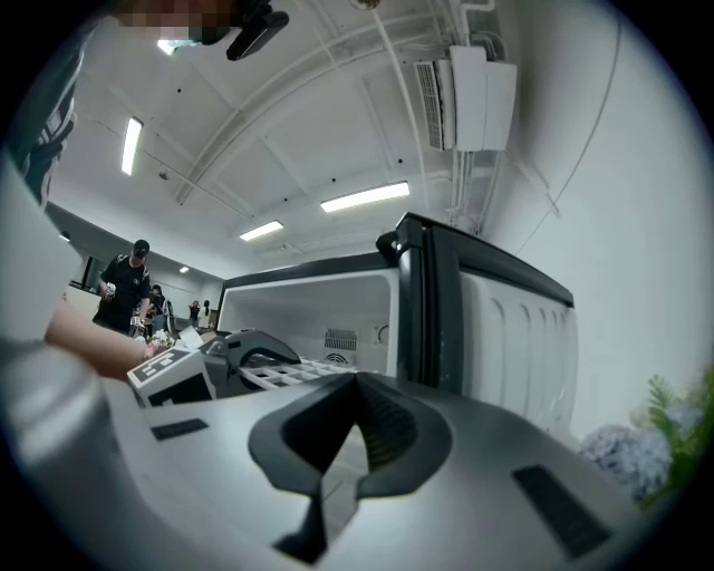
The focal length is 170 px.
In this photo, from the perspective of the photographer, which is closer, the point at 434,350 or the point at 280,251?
the point at 434,350

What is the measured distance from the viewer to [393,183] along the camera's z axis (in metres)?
1.806

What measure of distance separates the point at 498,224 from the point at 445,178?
108.1 cm

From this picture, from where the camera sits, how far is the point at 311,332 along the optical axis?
0.427m

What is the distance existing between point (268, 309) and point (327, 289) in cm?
25.3

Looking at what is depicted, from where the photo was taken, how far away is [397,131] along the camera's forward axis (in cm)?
162.3

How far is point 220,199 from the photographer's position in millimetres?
2432

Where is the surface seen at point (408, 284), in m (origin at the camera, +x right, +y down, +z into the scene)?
(0.034, 0.000, 0.108)

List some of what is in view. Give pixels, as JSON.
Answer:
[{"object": "shelf", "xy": [292, 376]}]

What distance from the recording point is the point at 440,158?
1845 mm

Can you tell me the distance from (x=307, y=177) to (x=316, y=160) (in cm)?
38.5

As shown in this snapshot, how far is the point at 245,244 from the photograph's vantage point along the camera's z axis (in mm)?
4219

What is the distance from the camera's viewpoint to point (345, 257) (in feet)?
0.618

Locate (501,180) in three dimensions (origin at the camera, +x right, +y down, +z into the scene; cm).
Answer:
(189.9, -138.4, 159.7)

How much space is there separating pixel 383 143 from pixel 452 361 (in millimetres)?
2501

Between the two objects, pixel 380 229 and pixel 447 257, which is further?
pixel 380 229

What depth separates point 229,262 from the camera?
3.817 m

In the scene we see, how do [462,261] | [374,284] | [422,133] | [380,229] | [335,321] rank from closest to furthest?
[462,261] < [374,284] < [335,321] < [422,133] < [380,229]
